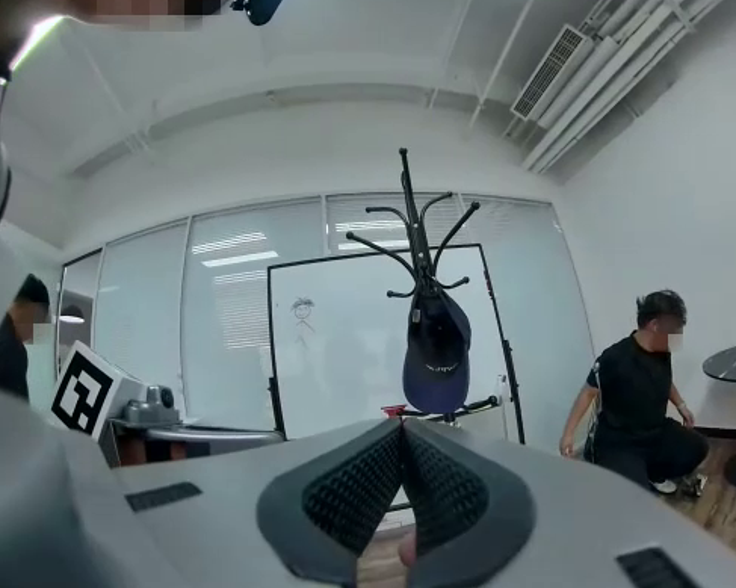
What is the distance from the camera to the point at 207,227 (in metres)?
1.61

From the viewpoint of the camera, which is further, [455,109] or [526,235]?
[455,109]

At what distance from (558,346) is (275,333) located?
6.481ft

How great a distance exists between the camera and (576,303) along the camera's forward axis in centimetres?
148.7

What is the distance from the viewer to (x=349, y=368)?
3.375ft

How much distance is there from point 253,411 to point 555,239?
2732 millimetres

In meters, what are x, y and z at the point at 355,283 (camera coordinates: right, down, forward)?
(-0.060, -0.053, 1.138)

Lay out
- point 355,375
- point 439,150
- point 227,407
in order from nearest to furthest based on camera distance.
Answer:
point 355,375
point 227,407
point 439,150

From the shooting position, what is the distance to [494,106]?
5.702ft

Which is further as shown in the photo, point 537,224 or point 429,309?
point 537,224

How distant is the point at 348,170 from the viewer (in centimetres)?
175.2

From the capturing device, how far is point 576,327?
143.3cm

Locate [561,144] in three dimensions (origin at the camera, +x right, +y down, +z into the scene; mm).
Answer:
(1633, -1386, 1394)

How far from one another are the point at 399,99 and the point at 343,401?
2.80 m

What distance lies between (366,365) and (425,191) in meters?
1.41

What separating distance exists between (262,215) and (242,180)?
0.43 meters

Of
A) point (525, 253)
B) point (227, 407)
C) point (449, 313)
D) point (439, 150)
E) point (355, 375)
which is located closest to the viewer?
point (449, 313)

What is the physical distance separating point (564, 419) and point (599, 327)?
0.89 meters

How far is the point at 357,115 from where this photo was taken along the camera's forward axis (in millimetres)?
1943

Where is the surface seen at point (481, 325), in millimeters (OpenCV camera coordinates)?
(571, 158, 1055)

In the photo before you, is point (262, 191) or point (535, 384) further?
point (262, 191)

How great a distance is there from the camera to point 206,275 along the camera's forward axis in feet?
4.91

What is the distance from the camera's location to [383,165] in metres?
1.77
